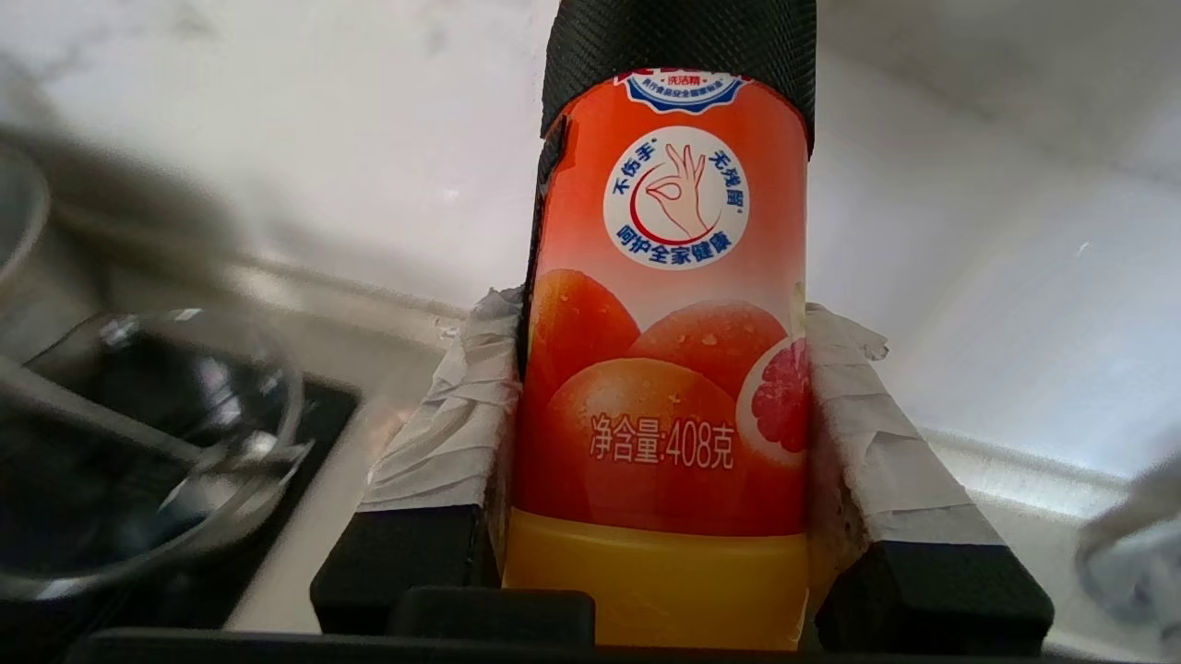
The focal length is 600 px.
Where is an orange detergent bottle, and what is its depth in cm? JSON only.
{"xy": [658, 522], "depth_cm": 9.7}
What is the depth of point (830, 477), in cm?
10.1
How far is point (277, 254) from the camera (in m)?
0.475
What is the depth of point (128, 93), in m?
0.386
